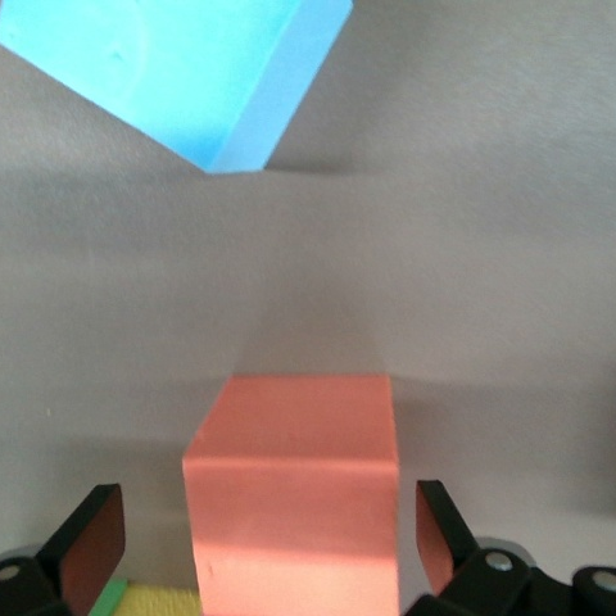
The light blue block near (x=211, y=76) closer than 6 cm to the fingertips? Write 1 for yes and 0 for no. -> 0
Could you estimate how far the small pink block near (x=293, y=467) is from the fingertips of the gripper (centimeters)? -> 3.5 cm.
